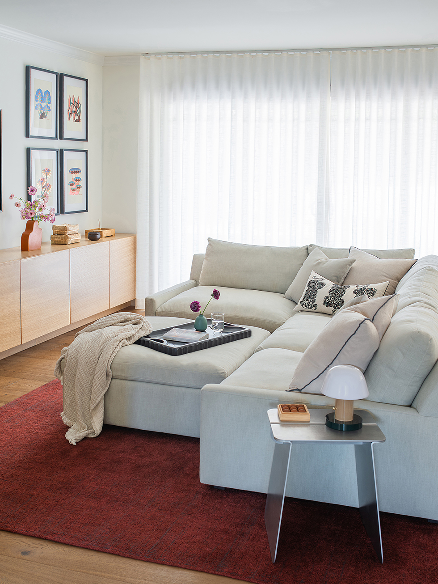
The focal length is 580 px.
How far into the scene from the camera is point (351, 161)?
543 centimetres

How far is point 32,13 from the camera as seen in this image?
13.7 feet

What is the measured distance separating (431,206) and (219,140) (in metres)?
2.09

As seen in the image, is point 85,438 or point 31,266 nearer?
point 85,438

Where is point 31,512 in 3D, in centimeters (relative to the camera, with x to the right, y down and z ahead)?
(-75, 88, 235)

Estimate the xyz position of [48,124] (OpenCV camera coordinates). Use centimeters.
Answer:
(-154, -151, 526)

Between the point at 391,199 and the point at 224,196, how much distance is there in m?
1.59

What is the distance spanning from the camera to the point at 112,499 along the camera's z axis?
246 cm

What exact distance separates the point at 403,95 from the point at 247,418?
3910 mm

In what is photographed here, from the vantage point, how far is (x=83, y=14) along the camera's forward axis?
418 cm

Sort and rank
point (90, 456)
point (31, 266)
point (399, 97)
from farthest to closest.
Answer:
point (399, 97), point (31, 266), point (90, 456)

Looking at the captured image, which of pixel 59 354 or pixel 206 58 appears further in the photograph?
pixel 206 58

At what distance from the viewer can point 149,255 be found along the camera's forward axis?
604 cm

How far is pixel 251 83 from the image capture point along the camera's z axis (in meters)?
5.57

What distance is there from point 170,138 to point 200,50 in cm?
88

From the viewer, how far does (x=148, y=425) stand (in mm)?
3096

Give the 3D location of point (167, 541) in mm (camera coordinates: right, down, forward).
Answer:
(-192, 927, 2177)

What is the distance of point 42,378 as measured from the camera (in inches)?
158

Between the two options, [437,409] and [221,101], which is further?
[221,101]

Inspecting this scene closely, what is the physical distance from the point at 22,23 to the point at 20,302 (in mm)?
2142

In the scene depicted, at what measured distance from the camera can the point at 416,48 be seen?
5.10 m

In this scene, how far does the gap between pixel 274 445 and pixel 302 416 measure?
300 millimetres

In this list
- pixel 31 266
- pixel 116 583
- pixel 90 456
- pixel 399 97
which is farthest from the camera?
pixel 399 97
